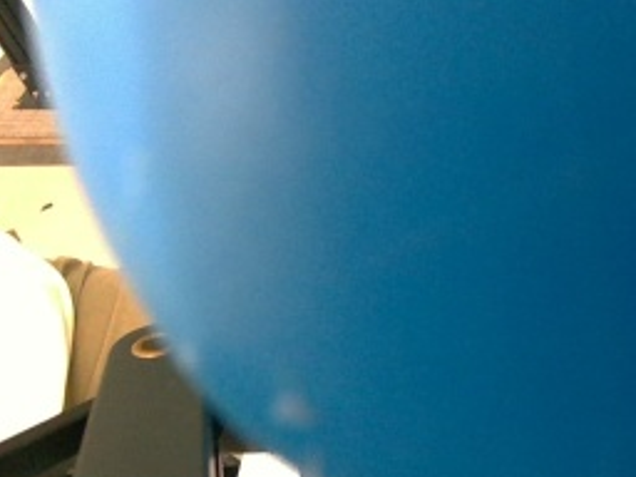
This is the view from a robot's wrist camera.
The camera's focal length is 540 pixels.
Q: From the viewpoint of this shot, is pixel <93, 458> under 0.1 m away?
A: Yes.
Q: From the viewpoint of this shot, is the blue wall located at <508, 190> under 0.1 m away?
A: Yes.
Q: From the viewpoint of this shot, is pixel <43, 304> under 1 m away?
A: Yes.
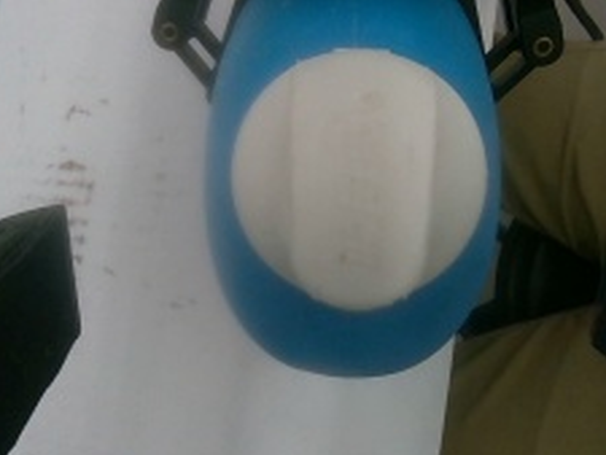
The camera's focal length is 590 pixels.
Q: From the viewpoint of this shot, is pixel <391, 259> under 0.2 m away?
A: Yes.
Q: From the viewpoint of this shot, is the cap located at <359, 192> under 0.03 m away?
A: No.
Q: From the viewpoint of this shot, is pixel <117, 313> under 0.2 m away?
A: No.
